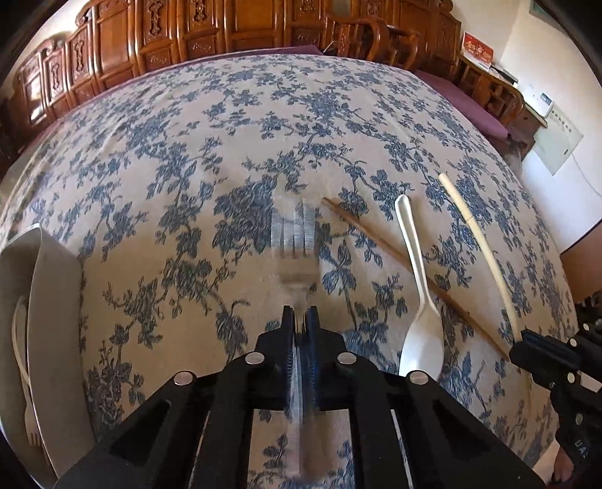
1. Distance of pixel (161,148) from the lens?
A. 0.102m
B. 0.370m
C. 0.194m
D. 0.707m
C. 0.194m
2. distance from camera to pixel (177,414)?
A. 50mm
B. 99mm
A. 50mm
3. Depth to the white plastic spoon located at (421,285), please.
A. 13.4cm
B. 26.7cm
A. 13.4cm
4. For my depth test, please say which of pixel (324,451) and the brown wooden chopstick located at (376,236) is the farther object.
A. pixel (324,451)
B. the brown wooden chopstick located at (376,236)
B. the brown wooden chopstick located at (376,236)
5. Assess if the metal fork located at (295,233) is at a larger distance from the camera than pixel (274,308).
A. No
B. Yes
B. Yes
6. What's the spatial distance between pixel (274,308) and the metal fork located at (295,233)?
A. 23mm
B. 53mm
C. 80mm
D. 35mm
B. 53mm
